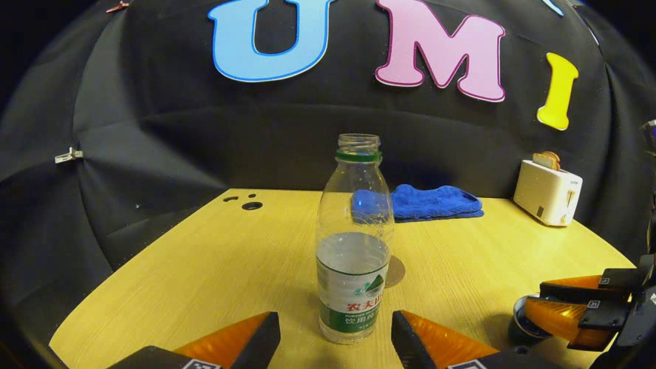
To keep the part of the blue cloth at 444,202 in the shot while discarding one half, left or right, which half goes?
left
Which side border of the image, right or left, has less space between it and the blue cloth at 444,202?
right
